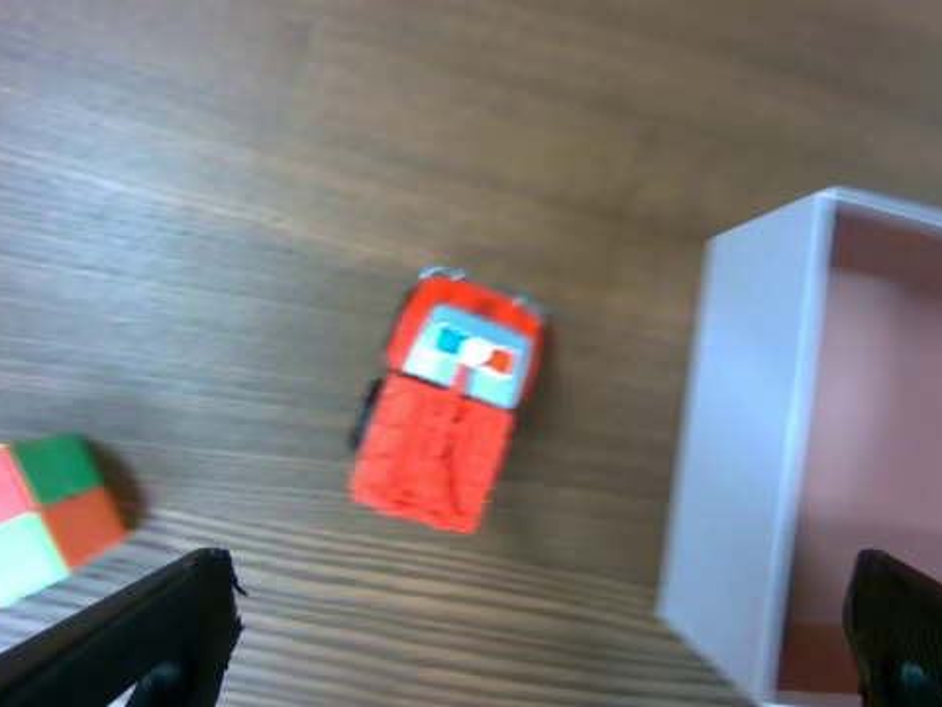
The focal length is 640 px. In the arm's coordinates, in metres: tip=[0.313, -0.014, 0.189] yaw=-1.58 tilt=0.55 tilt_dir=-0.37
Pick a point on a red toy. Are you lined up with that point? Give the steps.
Red toy: pixel (432, 431)
Spot straight below the gripper: (459, 470)
Error right in the image ≈ -0.010 m
Error up in the image ≈ 0.014 m
Image right, in the arm's axes = (cos(yaw), sin(yaw)) = (cos(-1.58), sin(-1.58)) = (-0.009, -1.000)
Image up, in the arm's axes = (-sin(yaw), cos(yaw)) = (1.000, -0.009)
Move = error right * image right + error up * image up = -0.010 * (-0.009, -1.000) + 0.014 * (1.000, -0.009) = (0.014, 0.010) m
New position = tip + move = (0.313, -0.014) + (0.014, 0.010) = (0.327, -0.004) m
Length of the move = sqrt(0.014^2 + 0.010^2) = 0.017 m
Lined up (within 0.02 m)? 0.017 < 0.02, so yes
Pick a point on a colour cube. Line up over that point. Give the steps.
Colour cube: pixel (18, 519)
Spot straight below the gripper: (459, 470)
Error right in the image ≈ -0.147 m
Error up in the image ≈ -0.017 m
Image right, in the arm's axes = (cos(yaw), sin(yaw)) = (cos(-1.58), sin(-1.58)) = (-0.009, -1.000)
Image up, in the arm's axes = (-sin(yaw), cos(yaw)) = (1.000, -0.009)
Move = error right * image right + error up * image up = -0.147 * (-0.009, -1.000) + (-0.017) * (1.000, -0.009) = (-0.016, 0.147) m
New position = tip + move = (0.313, -0.014) + (-0.016, 0.147) = (0.297, 0.133) m
Length of the move = sqrt((-0.016)^2 + 0.147^2) = 0.148 m
Lined up before the move (within 0.02 m)? 0.148 >= 0.02, so no
